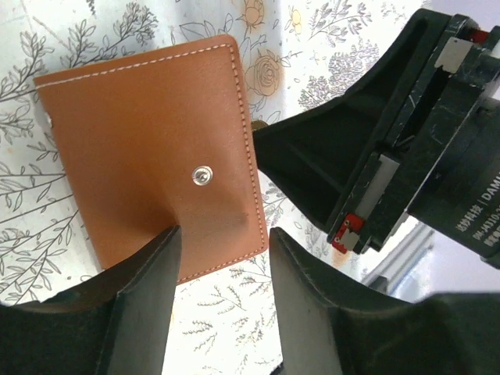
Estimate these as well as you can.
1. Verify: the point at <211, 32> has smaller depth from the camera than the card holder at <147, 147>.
No
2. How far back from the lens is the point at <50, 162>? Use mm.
About 136 mm.
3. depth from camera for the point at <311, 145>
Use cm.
Its depth is about 17.6 cm.
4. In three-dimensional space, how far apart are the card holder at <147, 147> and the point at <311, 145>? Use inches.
About 3.3 in, straight-line.
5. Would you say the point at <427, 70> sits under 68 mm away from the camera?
No
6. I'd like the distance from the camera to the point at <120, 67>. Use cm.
It's 11.9 cm away.
